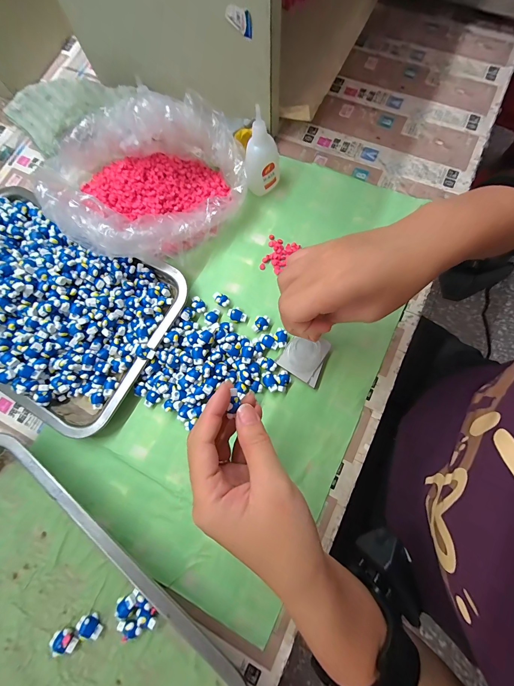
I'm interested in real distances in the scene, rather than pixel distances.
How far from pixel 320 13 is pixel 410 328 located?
0.501 metres

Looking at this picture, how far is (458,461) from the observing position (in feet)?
0.626

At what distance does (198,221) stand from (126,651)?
43.0cm

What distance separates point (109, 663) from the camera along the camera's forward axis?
0.252 meters

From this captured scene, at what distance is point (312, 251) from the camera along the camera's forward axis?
8.74 inches

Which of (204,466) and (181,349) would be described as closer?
(204,466)

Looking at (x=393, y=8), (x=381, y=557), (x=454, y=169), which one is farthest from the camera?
(x=393, y=8)

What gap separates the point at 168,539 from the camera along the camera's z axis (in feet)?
0.896

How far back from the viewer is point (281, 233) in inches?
13.65

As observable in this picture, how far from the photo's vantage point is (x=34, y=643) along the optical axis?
10.00 inches

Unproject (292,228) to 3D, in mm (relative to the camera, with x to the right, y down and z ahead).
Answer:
(44, -145, 348)

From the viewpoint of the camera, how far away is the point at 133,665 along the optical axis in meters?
0.252

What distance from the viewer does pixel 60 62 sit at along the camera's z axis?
0.445m

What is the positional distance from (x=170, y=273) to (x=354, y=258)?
0.212m

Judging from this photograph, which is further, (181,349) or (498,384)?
(181,349)

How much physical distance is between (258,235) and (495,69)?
398 mm

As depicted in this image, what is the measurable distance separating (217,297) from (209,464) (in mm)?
194

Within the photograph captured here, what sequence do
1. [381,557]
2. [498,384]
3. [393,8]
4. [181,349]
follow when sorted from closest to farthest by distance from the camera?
[498,384]
[381,557]
[181,349]
[393,8]

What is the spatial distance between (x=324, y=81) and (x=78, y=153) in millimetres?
342

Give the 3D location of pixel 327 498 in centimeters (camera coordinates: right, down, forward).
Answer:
(7.0, 15.4, 27.3)

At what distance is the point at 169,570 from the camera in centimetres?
26.8

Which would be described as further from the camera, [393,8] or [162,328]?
[393,8]

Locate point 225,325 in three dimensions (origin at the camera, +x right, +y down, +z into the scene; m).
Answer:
(-0.036, -0.020, 0.311)
